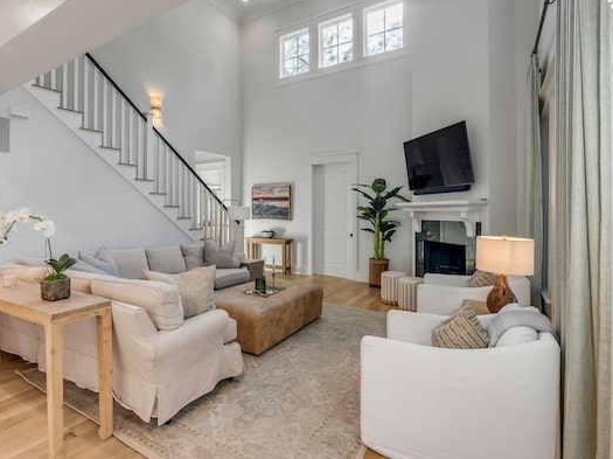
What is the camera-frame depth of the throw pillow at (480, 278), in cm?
337.3
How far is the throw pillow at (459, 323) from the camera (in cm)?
195.4
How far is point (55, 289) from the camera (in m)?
2.158
